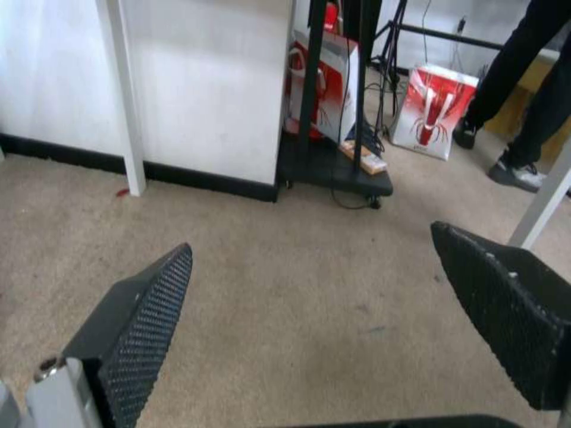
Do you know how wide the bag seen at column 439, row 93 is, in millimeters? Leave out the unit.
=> 261
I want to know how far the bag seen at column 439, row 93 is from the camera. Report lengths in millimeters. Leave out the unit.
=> 1316
